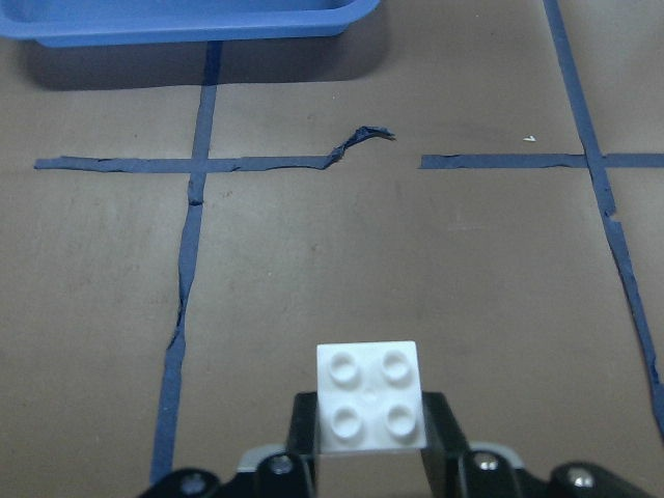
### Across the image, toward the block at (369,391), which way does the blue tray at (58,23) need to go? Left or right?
right

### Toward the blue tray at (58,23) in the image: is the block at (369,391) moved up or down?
up

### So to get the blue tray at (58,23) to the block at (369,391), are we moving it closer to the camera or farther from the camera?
closer

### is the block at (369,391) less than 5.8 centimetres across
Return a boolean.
true

